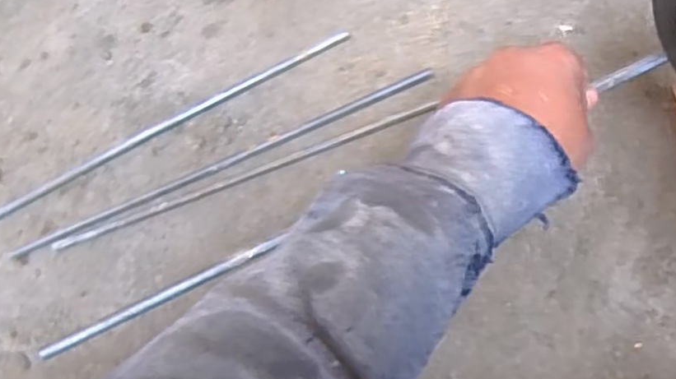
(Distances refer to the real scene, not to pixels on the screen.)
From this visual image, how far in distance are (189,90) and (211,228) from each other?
0.120 meters

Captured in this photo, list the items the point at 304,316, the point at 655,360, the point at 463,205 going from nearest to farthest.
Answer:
the point at 304,316
the point at 463,205
the point at 655,360

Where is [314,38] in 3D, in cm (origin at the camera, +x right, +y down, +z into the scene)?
(-2.2, -12.7, 51.1)

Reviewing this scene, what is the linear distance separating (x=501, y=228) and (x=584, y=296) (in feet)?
0.890

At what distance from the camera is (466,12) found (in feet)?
1.665

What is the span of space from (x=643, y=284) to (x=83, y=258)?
17.95 inches

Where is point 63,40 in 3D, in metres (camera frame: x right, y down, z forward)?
(-0.242, -0.132, 0.511)

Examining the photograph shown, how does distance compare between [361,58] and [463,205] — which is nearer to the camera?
[463,205]

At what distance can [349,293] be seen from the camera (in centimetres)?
24.2

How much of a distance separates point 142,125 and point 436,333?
1.128 ft

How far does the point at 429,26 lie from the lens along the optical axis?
508mm

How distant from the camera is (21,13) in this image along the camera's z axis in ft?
1.686

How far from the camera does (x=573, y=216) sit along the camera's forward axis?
492mm

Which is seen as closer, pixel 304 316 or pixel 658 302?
pixel 304 316

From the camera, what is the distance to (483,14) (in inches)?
19.95

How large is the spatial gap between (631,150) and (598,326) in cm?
14.0

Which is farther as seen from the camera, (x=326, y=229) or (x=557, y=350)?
(x=557, y=350)

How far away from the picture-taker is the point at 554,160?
0.286 meters

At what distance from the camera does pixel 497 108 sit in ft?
0.962

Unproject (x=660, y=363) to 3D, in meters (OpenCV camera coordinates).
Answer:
(0.240, 0.132, 0.494)

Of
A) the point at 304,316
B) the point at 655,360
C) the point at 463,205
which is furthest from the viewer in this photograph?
the point at 655,360

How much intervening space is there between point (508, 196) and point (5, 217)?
448mm

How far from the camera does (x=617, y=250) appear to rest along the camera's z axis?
20.01 inches
